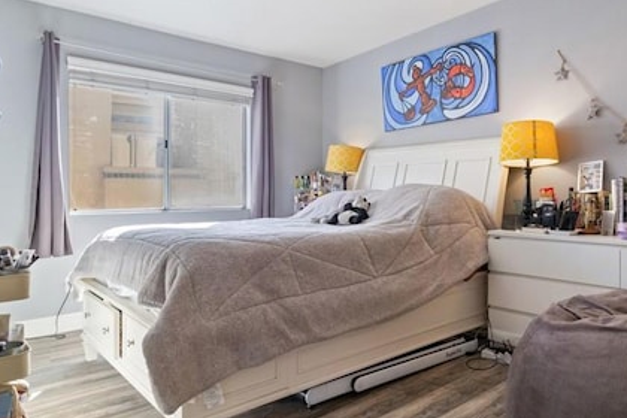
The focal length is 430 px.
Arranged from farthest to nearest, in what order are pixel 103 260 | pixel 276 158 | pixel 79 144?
pixel 276 158 → pixel 79 144 → pixel 103 260

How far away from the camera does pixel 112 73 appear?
365cm

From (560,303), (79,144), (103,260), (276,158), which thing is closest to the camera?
(560,303)

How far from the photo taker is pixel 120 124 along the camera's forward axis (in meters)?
3.84

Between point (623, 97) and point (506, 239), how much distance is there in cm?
110

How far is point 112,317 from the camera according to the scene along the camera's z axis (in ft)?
7.51

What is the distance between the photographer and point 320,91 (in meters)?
4.75

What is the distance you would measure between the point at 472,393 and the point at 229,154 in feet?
10.2

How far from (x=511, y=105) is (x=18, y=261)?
293 cm

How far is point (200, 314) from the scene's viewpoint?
64.9 inches

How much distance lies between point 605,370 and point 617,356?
60 millimetres

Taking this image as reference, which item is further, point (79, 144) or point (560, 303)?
point (79, 144)

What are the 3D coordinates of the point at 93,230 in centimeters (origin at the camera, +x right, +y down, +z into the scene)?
(-169, 16, 364)

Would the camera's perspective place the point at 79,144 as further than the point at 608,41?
Yes

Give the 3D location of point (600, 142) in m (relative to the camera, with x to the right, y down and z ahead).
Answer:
(1.79, -0.41, 2.45)

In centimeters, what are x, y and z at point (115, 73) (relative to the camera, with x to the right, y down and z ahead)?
(-154, -109, 366)

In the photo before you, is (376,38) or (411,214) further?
(376,38)

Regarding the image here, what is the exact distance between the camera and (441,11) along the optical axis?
3.19m

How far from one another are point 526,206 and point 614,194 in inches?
21.3

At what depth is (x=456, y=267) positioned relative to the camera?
2.46m

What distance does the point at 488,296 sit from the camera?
8.59 feet

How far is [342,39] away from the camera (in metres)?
3.89

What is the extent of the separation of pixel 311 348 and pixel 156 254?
2.55 ft
